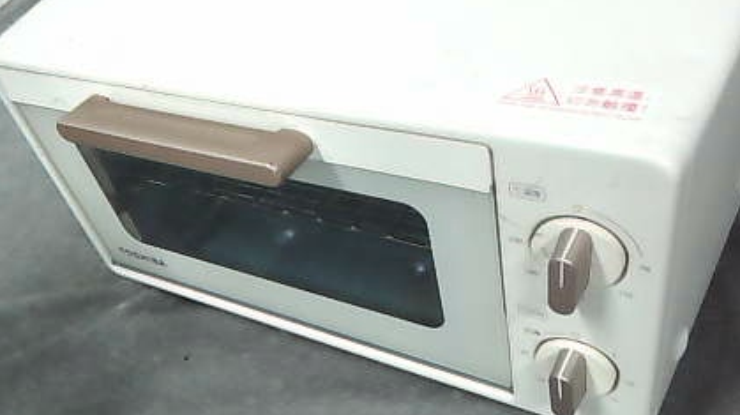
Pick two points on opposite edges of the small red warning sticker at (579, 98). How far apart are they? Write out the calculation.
Physical size ~ 4.7 cm
Edges: (510, 92), (649, 104)
Size in the image = sqrt((649 - 510)**2 + (104 - 92)**2) = 140 px
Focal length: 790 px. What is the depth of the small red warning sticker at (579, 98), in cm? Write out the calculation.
Depth = focal length * physical size / size in the image = 790 * 4.7 / 140 = 26.5 cm
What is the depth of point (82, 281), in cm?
60.6
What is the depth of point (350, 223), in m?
0.38
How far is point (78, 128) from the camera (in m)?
0.39
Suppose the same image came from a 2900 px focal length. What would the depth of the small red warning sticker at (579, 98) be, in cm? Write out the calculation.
Depth = focal length * physical size / size in the image = 2900 * 4.7 / 140 = 97.4 cm
